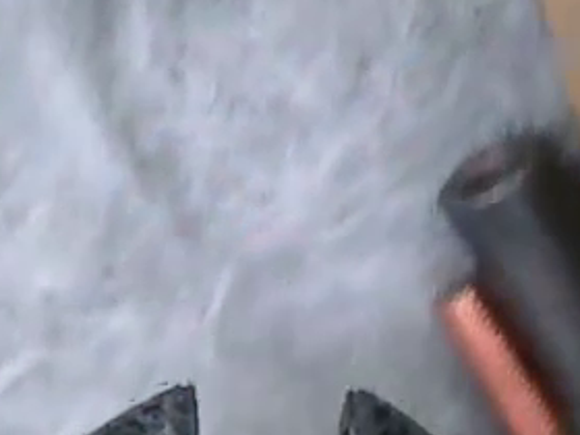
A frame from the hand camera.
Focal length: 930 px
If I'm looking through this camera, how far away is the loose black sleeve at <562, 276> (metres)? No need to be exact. It's 0.13 m away.
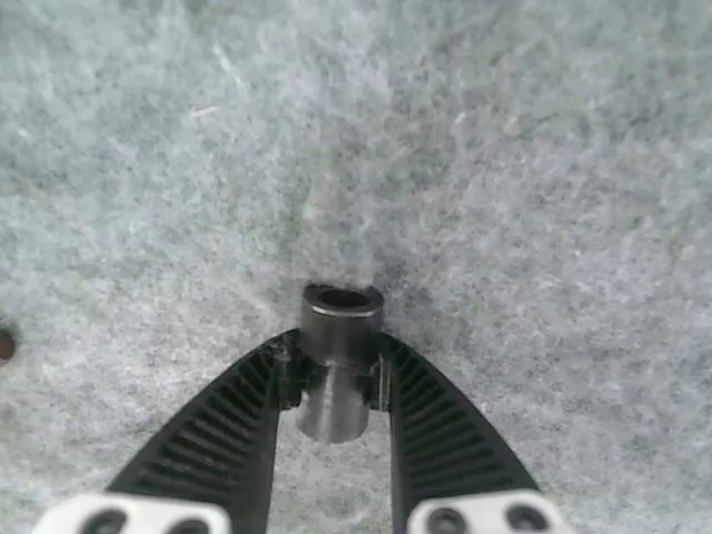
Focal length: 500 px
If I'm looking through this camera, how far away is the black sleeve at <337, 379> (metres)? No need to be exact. It's 0.11 m away.
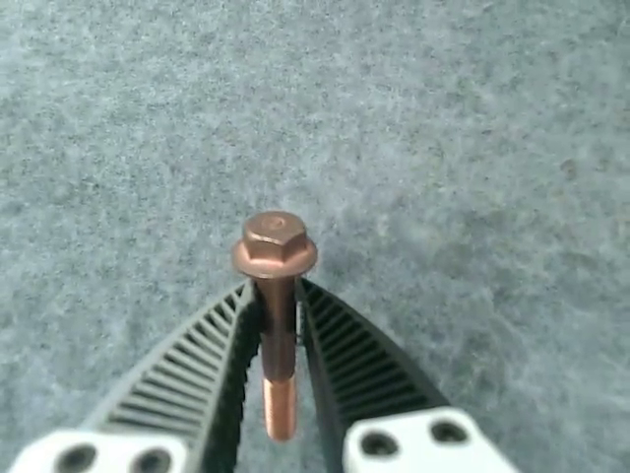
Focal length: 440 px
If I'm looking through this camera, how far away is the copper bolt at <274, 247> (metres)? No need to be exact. It's 0.11 m away.
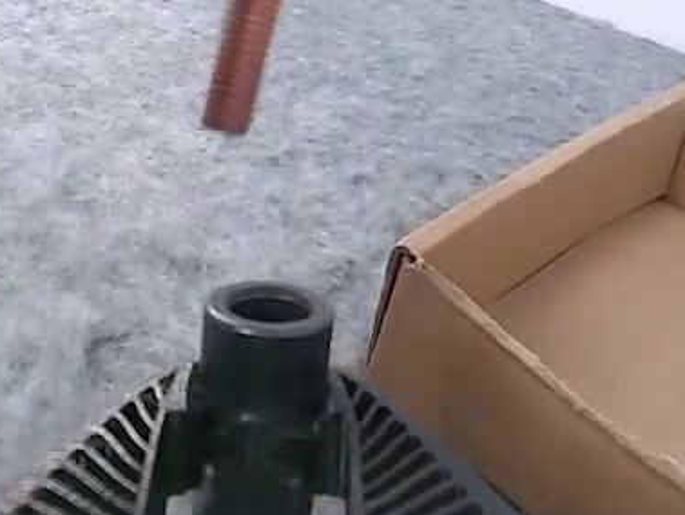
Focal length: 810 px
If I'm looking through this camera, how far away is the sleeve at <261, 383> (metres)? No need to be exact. It's 0.11 m away.
